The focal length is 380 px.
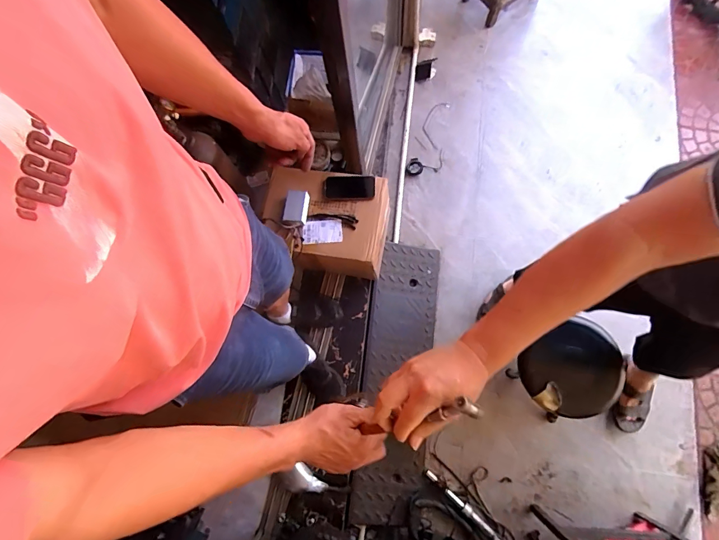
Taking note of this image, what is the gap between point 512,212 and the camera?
1.585 meters

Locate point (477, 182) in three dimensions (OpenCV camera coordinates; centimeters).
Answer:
(50.1, -36.8, 161.1)

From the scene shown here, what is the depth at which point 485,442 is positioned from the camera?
134.4 centimetres

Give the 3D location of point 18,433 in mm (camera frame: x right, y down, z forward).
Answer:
(-192, 92, 215)

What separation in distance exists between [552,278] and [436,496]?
1.145 m

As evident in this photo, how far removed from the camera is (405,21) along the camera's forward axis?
5.149 ft

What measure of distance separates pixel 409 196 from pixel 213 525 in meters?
1.397

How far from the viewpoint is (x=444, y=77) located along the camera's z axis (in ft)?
5.453

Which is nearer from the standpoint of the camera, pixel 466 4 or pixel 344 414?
pixel 344 414

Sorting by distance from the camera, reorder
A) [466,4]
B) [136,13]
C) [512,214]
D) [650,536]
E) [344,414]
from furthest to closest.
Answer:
[466,4] > [512,214] > [650,536] > [344,414] > [136,13]

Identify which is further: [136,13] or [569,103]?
[569,103]

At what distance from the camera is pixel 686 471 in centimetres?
130.2

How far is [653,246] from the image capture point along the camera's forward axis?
39.6cm

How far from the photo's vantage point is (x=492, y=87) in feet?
5.376

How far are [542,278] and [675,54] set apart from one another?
194.0 cm

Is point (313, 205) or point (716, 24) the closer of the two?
point (313, 205)

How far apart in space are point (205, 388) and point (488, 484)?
1.152 m

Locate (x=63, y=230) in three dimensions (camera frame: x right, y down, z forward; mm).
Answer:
(-170, -23, 219)

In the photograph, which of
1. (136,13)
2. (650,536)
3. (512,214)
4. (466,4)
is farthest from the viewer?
(466,4)

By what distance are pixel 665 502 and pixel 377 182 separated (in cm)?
145.3

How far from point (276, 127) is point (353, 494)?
1.193 metres

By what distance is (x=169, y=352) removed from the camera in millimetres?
397

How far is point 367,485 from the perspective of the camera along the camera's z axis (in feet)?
4.240
